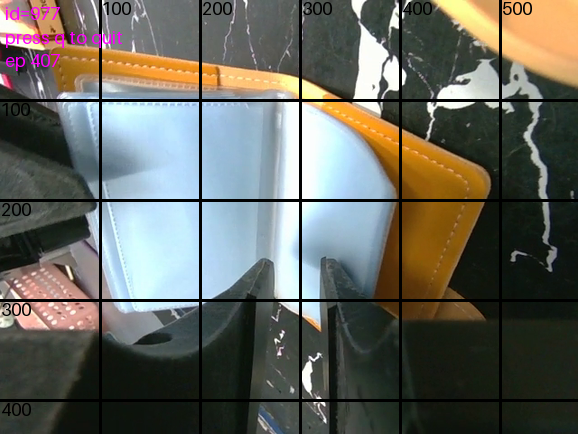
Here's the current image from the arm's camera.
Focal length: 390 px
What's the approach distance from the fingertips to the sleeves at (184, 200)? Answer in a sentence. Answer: The sleeves at (184, 200) lies ahead of the gripper tips, along the gripper axis, by 1.4 centimeters.
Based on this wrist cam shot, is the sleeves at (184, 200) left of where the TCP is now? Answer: Yes
